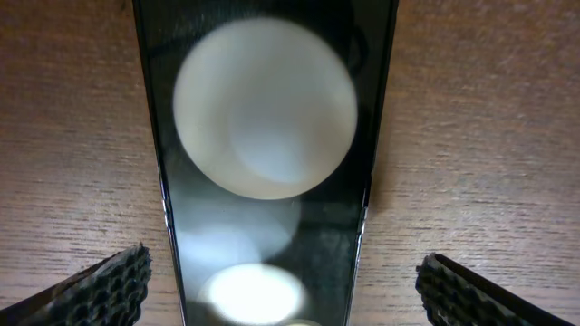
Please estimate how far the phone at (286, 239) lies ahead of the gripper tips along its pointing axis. Around 0.7 inches forward.
